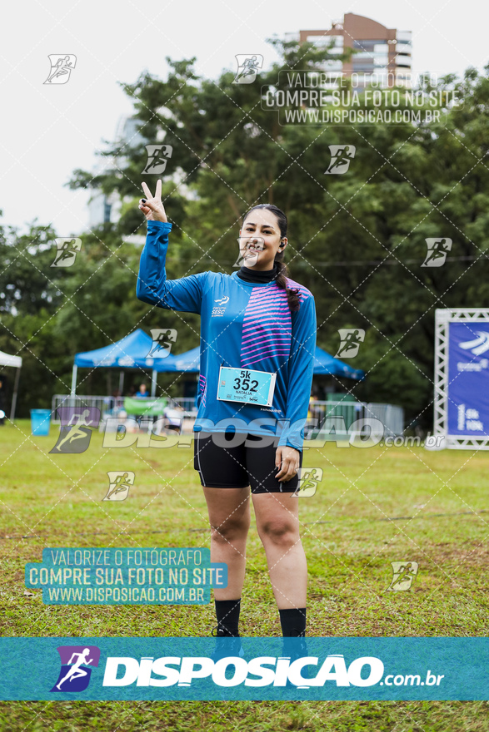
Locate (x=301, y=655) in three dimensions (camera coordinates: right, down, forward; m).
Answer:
(0.22, 1.10, 2.76)

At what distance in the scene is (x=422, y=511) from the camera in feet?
24.2

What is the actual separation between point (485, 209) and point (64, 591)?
68.8ft

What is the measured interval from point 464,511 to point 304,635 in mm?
5102

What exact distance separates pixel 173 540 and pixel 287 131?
1680cm

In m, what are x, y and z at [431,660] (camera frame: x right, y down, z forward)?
(0.78, 1.23, 3.04)

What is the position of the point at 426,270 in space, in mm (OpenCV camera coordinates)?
(6070, -3174, 24281)

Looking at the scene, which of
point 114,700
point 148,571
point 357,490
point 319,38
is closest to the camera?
point 114,700

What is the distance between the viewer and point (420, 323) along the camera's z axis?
24953mm

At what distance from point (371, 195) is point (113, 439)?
34.5ft

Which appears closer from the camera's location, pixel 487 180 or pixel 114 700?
pixel 114 700

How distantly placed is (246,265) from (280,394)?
1.78 feet

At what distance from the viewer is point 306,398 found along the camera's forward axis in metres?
2.87

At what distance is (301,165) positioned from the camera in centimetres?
2092

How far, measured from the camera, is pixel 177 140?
21.3 meters

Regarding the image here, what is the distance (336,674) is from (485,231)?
20078 mm

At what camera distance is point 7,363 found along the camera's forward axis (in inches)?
627

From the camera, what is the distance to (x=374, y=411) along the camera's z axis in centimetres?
2152

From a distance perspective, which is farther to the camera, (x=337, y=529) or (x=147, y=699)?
(x=337, y=529)

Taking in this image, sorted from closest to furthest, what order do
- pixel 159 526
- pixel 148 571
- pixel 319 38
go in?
pixel 148 571 → pixel 159 526 → pixel 319 38

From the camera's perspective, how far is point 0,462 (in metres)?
11.0

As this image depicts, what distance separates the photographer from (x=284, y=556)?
9.15 ft

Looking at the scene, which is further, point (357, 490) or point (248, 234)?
point (357, 490)
